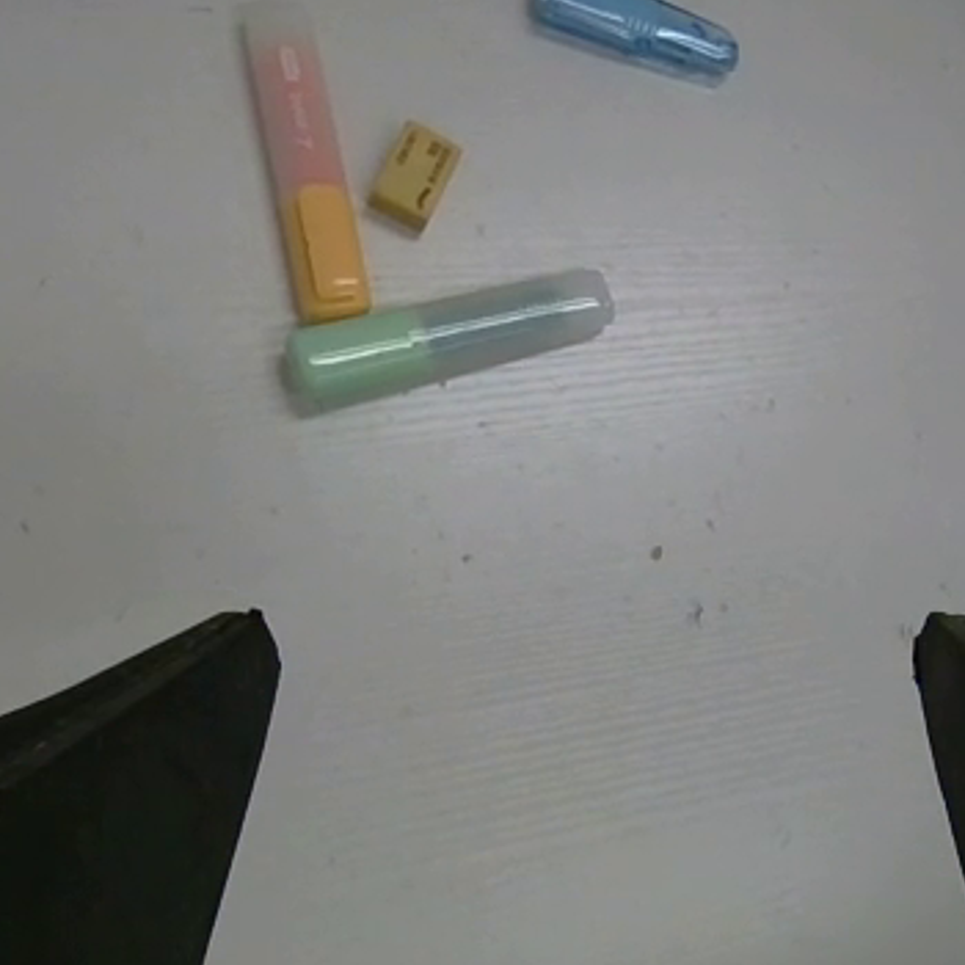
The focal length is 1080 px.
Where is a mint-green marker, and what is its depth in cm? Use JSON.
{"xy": [387, 351], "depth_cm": 36.1}
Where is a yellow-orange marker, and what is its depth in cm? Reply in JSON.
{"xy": [332, 282], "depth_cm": 36.0}
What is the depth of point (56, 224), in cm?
34.7
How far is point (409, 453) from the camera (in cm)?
37.2
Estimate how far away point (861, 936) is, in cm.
39.5
